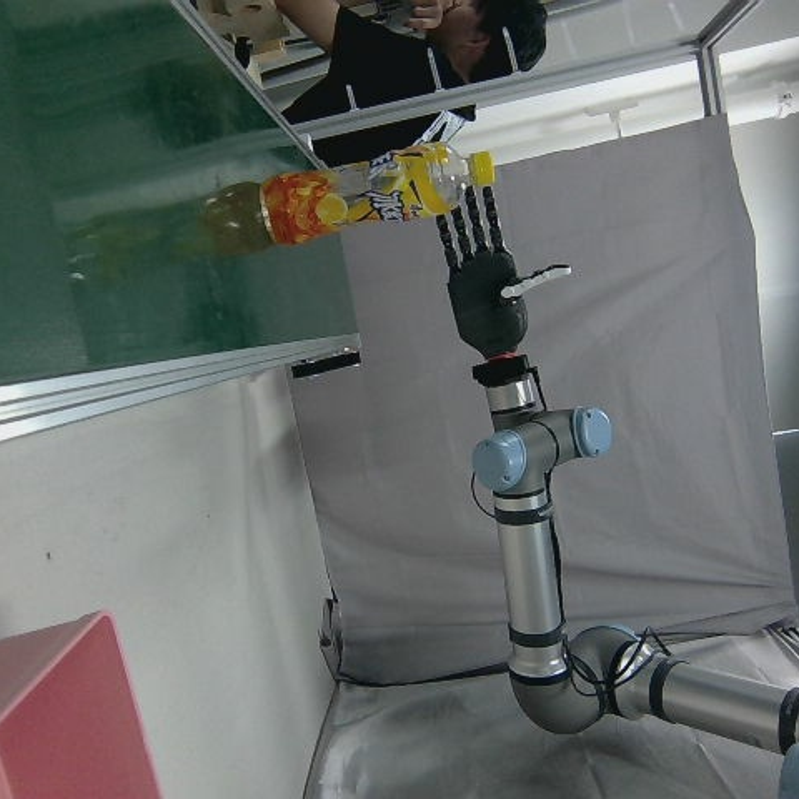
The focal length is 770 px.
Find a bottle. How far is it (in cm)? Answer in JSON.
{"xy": [418, 182], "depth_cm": 75.6}
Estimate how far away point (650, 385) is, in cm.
150.2
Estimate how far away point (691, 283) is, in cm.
147.3
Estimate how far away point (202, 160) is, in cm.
54.7
